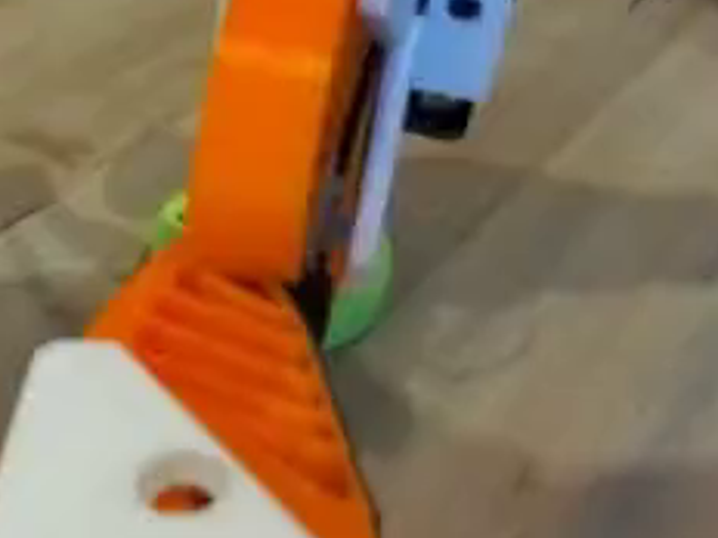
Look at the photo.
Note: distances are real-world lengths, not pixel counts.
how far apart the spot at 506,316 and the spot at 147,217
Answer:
14.4 cm
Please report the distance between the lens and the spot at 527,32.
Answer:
60.7 cm
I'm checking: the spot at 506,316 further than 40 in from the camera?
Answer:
no
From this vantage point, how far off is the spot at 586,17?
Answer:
63.1 cm
